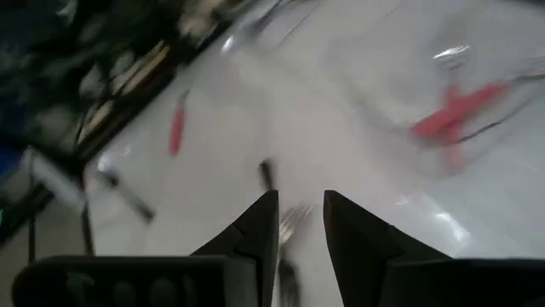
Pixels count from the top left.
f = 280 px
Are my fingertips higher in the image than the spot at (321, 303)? yes
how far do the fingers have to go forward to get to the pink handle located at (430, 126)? 21.6 centimetres
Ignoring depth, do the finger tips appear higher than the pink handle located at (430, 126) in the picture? no
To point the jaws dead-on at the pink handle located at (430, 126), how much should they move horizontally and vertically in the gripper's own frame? 16.9 centimetres right and 2.5 centimetres down
